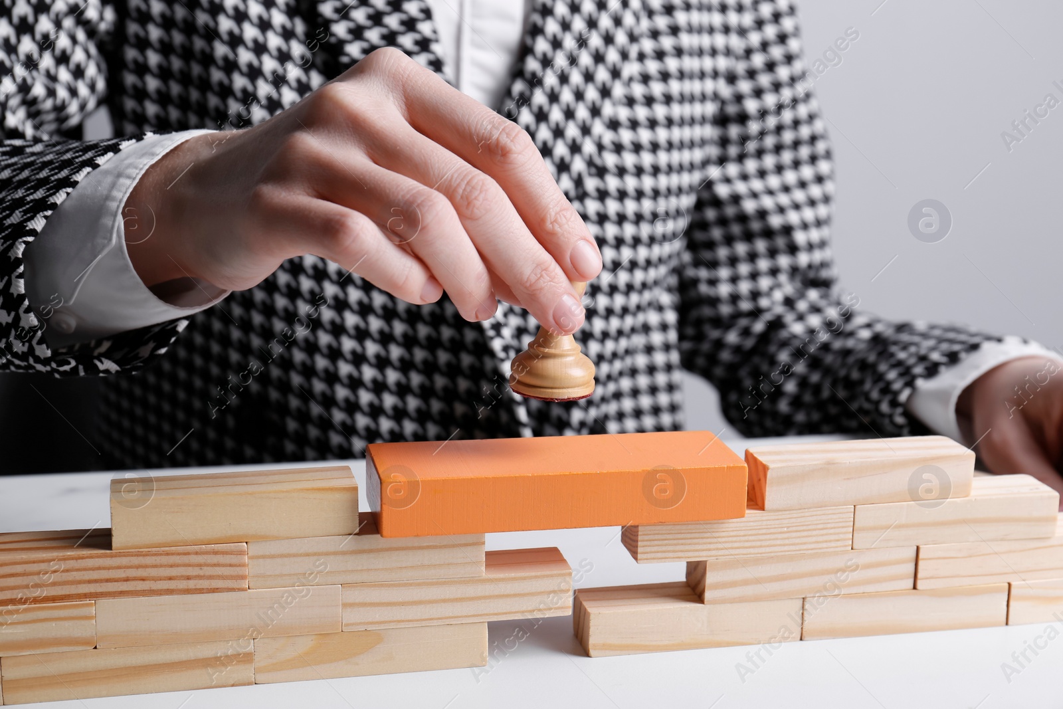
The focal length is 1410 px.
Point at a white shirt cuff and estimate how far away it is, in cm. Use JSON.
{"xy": [100, 256], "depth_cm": 47.4}
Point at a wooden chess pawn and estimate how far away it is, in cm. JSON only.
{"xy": [553, 367], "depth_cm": 44.3}
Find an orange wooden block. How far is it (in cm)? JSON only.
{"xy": [551, 482], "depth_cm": 44.0}
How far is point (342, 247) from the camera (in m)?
0.411
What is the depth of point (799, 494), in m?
0.469
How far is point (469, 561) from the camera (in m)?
0.454
